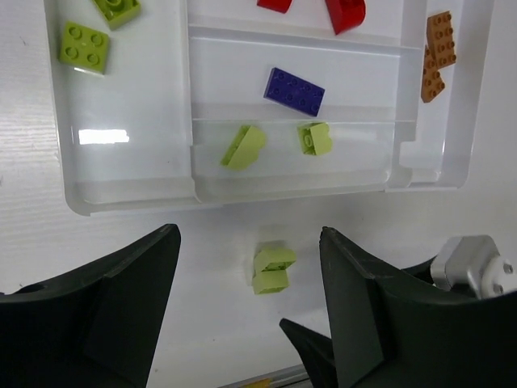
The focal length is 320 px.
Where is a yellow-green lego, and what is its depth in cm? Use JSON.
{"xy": [85, 46], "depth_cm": 25.9}
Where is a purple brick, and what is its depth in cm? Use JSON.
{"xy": [289, 90], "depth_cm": 33.3}
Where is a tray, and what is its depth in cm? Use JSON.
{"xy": [397, 141], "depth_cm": 39.8}
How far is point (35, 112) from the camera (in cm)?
27.4
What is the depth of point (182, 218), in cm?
33.5
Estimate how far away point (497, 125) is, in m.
0.467
